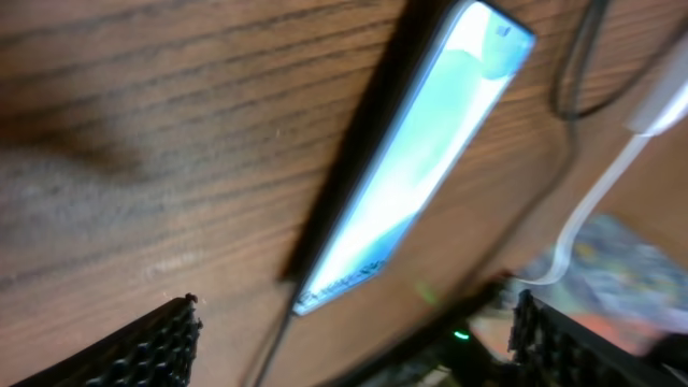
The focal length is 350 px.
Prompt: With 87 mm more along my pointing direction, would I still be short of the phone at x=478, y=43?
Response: No

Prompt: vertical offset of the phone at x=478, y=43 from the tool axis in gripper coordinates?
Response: Up 66 mm

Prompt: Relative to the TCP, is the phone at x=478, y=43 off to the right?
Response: Yes

